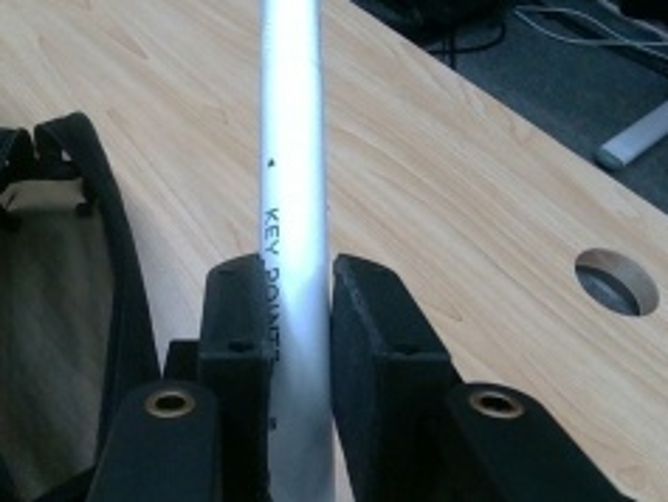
In terms of distance from the camera, by what margin does point 536,12 exceed point 486,399?
Answer:
Just about 184.3 cm.
In terms of distance from the camera, by what margin does point 604,153 exceed point 150,54?
Answer:
Just about 106.4 cm.
In terms of distance from the camera, by what margin does point 201,176 exceed point 390,472?
Answer:
Just about 28.1 cm.
Point 390,472 from point 503,204, distance?
Answer:
The distance is about 34.8 cm.
Tell me the distance from the viewpoint to point 503,204.
Answer:
The depth is 40.8 cm.
What is the true 3D distance from point 150,54 to point 604,153?
Answer:
Roughly 128.8 cm in a straight line.
